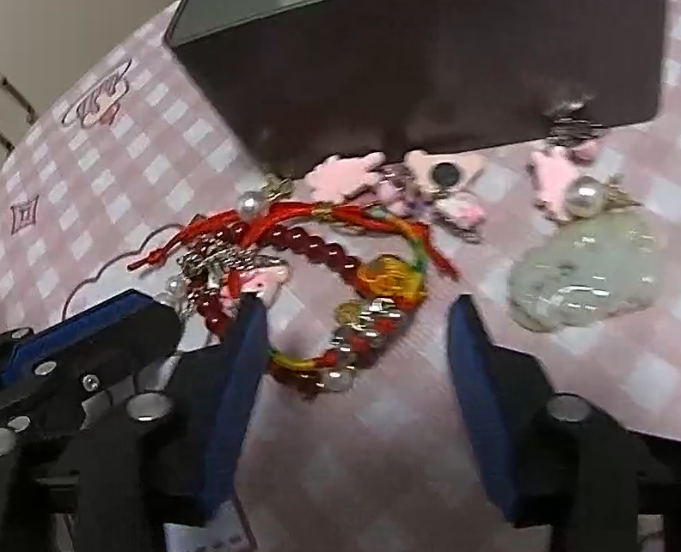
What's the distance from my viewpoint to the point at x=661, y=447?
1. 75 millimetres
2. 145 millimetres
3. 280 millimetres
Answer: 1.
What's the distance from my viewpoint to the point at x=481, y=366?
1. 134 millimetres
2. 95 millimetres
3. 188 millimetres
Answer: 2.
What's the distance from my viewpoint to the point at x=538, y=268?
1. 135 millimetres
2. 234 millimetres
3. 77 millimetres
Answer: 1.
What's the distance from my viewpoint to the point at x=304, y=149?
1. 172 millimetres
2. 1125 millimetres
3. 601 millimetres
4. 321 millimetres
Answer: 1.
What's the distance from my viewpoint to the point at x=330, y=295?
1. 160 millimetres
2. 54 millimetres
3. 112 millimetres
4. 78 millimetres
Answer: 1.
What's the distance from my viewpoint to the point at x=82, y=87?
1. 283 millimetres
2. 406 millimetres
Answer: 1.
